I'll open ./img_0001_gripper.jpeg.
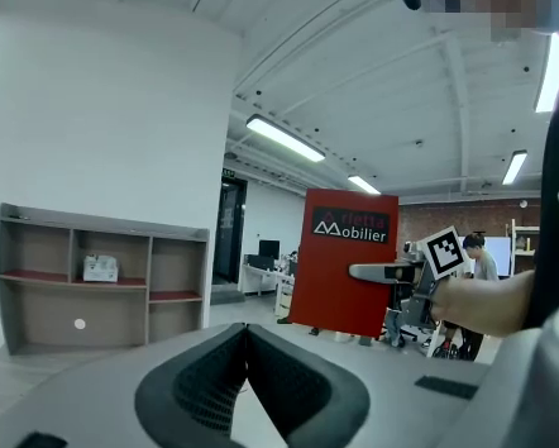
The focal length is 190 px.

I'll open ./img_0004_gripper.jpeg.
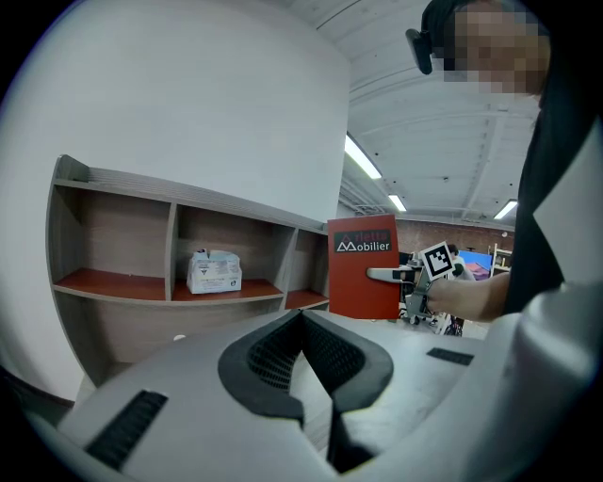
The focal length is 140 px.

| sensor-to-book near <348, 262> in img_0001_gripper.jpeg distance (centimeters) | 32 |
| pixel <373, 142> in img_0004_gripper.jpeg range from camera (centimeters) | 192 |
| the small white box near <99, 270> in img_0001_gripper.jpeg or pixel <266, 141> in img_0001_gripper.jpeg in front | small white box near <99, 270> in img_0001_gripper.jpeg |
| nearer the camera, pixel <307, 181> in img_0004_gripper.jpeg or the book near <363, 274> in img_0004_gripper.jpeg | book near <363, 274> in img_0004_gripper.jpeg |
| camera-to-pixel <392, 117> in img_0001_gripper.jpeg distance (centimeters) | 217 |
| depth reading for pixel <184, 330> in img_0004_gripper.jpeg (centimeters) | 34 |
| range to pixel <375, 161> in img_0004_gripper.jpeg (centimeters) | 242 |
